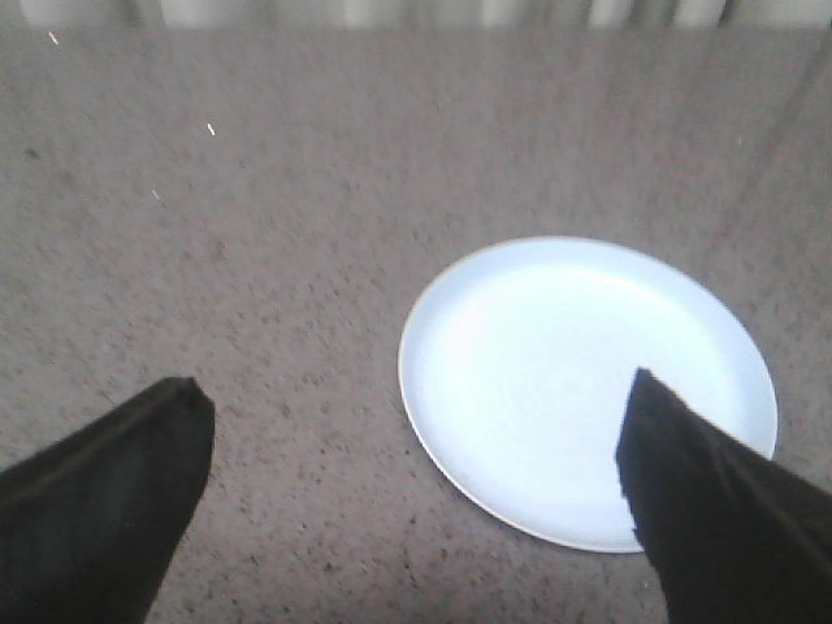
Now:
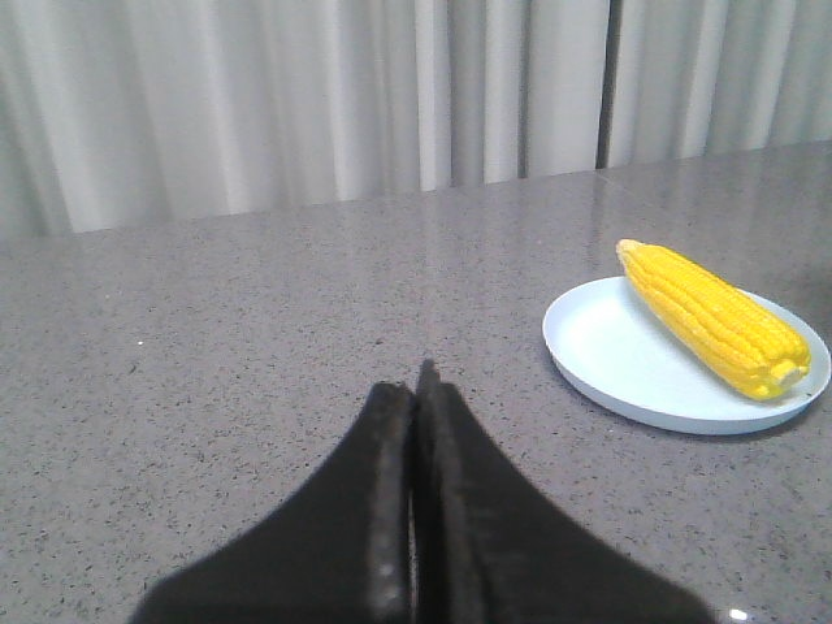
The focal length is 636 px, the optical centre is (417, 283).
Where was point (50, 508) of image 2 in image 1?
hidden
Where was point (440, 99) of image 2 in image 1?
out of view
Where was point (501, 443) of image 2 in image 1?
hidden
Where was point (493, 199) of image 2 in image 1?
[685, 44]
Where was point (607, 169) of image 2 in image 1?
out of view
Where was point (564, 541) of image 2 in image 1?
on the gripper
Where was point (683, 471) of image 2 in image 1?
out of view
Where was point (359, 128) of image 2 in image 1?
out of view
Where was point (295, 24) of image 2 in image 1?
out of view
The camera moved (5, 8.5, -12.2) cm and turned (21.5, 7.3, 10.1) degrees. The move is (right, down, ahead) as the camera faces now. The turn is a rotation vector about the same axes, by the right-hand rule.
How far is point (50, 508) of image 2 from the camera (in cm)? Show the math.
In image 1: hidden, so can't triangulate
Estimated depth ≈ 35.3 cm
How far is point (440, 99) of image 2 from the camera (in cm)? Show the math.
In image 1: out of view, so can't triangulate
Estimated depth ≈ 77.3 cm
